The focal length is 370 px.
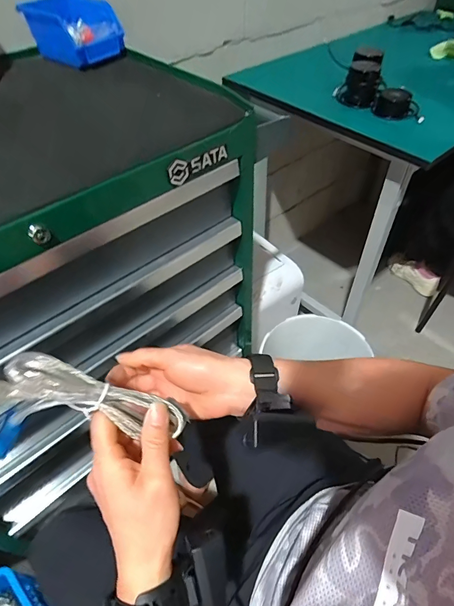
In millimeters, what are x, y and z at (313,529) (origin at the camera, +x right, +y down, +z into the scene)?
(91, 237, 353)

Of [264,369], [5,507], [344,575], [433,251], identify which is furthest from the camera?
[433,251]

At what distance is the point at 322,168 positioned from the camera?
151.6 cm

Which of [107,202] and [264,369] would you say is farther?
[107,202]

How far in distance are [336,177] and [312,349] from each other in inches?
33.95

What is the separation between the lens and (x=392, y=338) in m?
1.374

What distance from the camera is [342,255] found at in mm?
1783

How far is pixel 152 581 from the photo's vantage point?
241mm

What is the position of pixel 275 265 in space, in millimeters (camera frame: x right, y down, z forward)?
(140, -101, 1055)

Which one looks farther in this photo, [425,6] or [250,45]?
[425,6]

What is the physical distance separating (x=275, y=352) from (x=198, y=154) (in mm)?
637

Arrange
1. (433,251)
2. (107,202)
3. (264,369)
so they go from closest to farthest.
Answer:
(264,369), (107,202), (433,251)

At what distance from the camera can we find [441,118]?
879mm

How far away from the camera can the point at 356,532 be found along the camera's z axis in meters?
0.245

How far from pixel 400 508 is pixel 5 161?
53.4 centimetres

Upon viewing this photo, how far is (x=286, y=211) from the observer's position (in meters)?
1.645

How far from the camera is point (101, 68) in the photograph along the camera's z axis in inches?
28.53

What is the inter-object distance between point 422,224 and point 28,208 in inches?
49.01

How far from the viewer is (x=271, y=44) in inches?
44.96

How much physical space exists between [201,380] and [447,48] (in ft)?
4.339

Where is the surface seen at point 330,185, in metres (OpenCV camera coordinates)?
(0.444, -0.486, 1.592)

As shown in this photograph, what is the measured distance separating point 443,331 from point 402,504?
1318 millimetres

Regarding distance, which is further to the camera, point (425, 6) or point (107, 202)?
point (425, 6)
